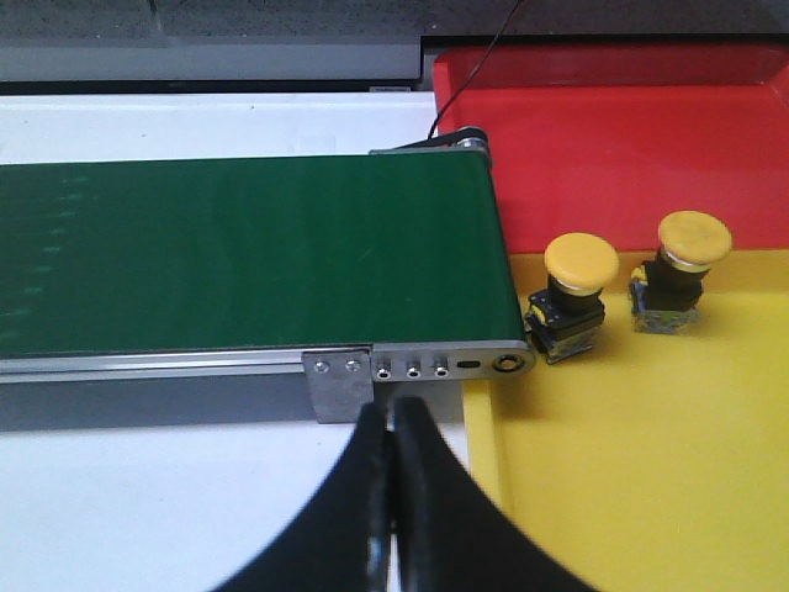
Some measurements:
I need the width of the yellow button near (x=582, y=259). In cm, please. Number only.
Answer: 3.6
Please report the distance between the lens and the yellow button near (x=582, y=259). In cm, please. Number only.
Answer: 31.8
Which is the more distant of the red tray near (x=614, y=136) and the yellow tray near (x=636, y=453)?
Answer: red tray
